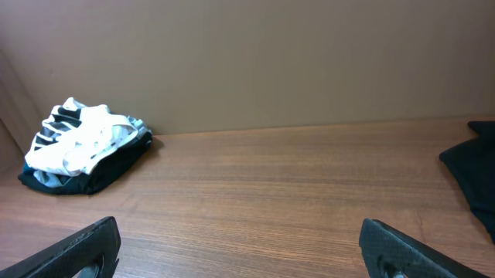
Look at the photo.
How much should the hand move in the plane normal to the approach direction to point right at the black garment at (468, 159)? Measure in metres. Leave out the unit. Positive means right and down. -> [0.337, 0.114]
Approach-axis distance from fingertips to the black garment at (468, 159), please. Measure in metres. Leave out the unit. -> 0.260
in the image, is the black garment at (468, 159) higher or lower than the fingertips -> higher
